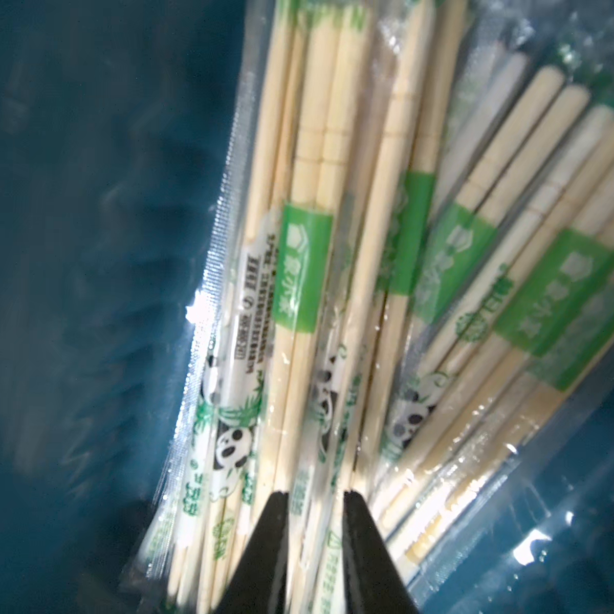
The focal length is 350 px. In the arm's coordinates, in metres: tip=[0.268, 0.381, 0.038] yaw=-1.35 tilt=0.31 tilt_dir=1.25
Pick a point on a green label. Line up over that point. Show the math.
Green label: at (301, 269)
Where the gripper would land: (320, 489)
Gap right in the image ≈ -0.003 m
Gap up in the image ≈ 0.062 m
Image right, in the arm's axes = (cos(yaw), sin(yaw)) = (cos(-1.35), sin(-1.35)) = (0.219, -0.976)
Image up, in the arm's axes = (-sin(yaw), cos(yaw)) = (0.976, 0.219)
Move = gap right · image right + gap up · image up = -0.003 · (0.219, -0.976) + 0.062 · (0.976, 0.219) = (0.060, 0.017) m
New position = tip + move = (0.268, 0.381) + (0.060, 0.017) = (0.328, 0.398) m
Length of the move = √(0.060² + 0.017²) = 0.062 m
Lined up before the move (within 0.02 m)? 0.062 ≥ 0.02, so no
